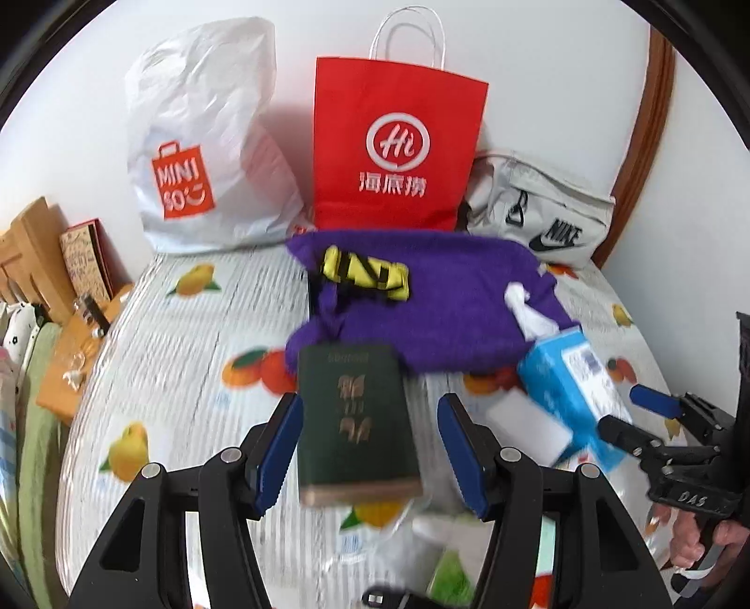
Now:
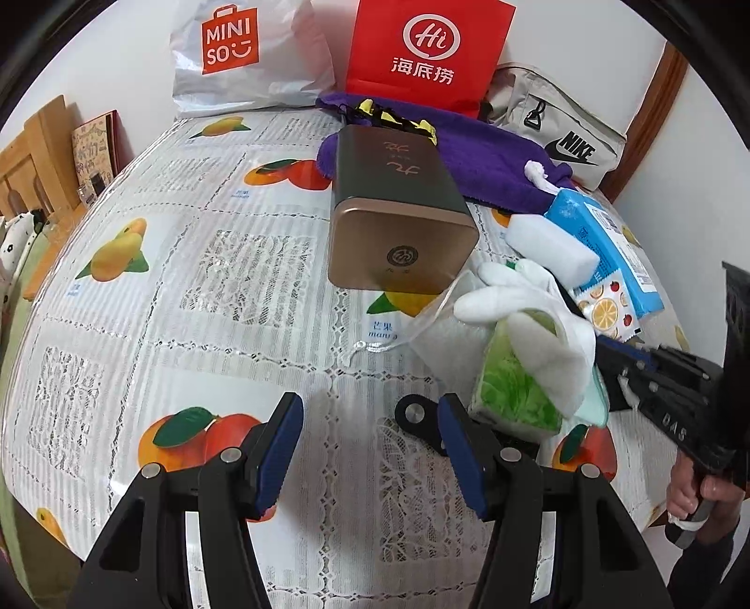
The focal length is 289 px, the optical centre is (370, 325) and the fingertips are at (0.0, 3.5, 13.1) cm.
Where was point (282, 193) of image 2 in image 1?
[259, 402]
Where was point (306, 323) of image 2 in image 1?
[294, 542]
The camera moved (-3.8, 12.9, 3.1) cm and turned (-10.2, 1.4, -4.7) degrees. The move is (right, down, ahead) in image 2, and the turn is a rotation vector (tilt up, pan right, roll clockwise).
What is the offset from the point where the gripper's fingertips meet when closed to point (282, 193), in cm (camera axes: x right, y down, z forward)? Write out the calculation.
Same point in image 1: (259, 402)
Lens distortion: too large to triangulate
Depth by eye ≈ 21.8 cm
Right of the camera ≈ -7.4 cm
Down from the camera ≈ -11.1 cm
Offset = (right, down, depth) - fingertips = (-7.4, -11.1, 21.8) - (0.0, 3.5, 13.1) = (-7.4, -14.6, 8.7) cm
Between the fingers? no
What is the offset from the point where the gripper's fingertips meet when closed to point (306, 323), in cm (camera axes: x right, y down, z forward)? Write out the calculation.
Same point in image 1: (294, 542)
Lens distortion: too large to triangulate
Depth by eye ≈ 16.1 cm
Right of the camera = (x - centre x) · depth / focal length = (306 - 370) · 16.1 / 289 = -3.6 cm
Down from the camera = (y - centre y) · depth / focal length = (323 - 325) · 16.1 / 289 = -0.1 cm
Offset = (right, down, depth) - fingertips = (-3.6, -0.1, 16.1) - (0.0, 3.5, 13.1) = (-3.6, -3.6, 3.0) cm
Between the fingers? no
